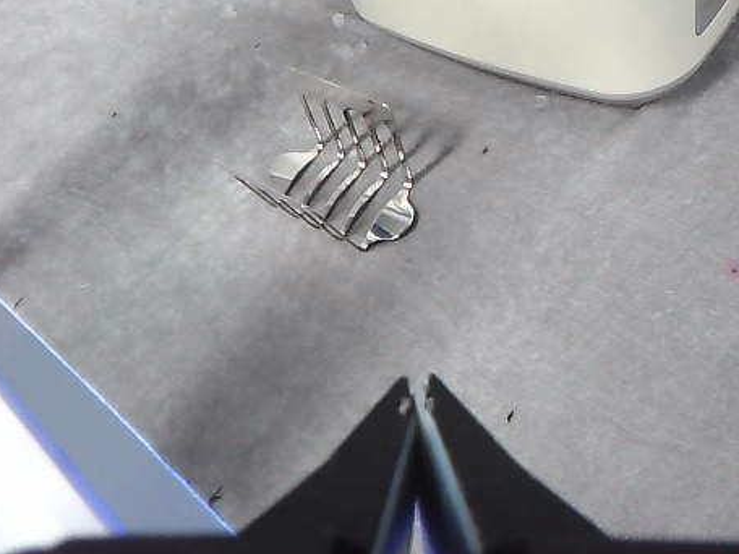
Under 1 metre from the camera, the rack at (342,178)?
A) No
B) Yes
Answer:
B
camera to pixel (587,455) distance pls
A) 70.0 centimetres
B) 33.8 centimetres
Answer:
B
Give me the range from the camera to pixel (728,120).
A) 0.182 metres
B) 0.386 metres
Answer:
B
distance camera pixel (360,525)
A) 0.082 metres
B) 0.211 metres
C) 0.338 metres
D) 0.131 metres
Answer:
A
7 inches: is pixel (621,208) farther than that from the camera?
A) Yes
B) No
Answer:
A
